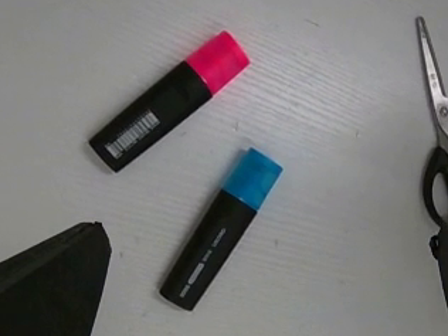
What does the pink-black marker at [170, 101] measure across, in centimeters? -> 2.5 cm.
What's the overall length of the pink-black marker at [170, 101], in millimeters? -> 103 mm.
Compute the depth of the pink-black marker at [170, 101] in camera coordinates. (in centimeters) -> 31.8 cm.
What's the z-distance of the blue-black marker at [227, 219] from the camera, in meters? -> 0.334 m.
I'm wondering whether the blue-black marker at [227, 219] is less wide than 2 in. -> Yes.
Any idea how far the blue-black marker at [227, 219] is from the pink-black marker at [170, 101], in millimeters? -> 77 mm.
